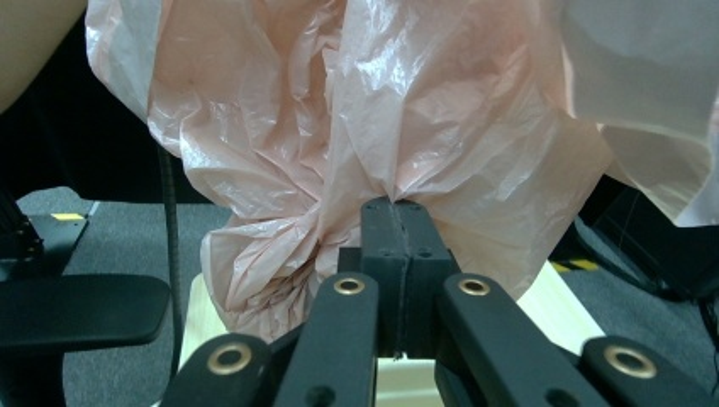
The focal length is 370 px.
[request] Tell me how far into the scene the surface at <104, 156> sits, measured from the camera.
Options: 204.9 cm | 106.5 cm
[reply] 106.5 cm
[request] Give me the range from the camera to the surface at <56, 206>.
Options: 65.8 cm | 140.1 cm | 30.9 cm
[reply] 140.1 cm
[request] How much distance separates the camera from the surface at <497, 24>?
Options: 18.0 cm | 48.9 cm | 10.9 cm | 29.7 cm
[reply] 10.9 cm
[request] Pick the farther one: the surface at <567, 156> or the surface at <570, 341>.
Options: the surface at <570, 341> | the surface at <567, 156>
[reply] the surface at <570, 341>
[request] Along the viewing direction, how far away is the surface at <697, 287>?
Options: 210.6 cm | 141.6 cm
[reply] 141.6 cm
